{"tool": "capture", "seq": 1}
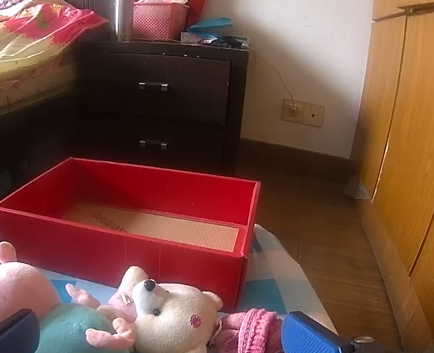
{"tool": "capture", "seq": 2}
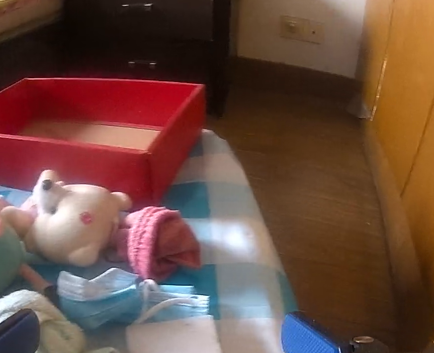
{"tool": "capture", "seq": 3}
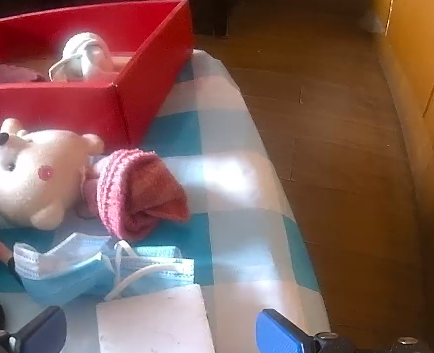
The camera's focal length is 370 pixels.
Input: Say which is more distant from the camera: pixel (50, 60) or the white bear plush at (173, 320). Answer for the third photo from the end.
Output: Pixel (50, 60).
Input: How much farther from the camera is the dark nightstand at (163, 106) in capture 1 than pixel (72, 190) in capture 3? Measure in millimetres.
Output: 863 mm.
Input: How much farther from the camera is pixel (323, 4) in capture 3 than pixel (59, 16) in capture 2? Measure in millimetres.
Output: 166 mm.
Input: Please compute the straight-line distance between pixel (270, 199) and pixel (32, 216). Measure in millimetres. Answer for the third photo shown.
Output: 161 mm.
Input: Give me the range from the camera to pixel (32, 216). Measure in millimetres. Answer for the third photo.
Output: 213 mm.
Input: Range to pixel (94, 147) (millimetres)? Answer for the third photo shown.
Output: 252 mm.
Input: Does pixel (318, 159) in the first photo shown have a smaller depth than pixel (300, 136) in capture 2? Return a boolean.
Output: False
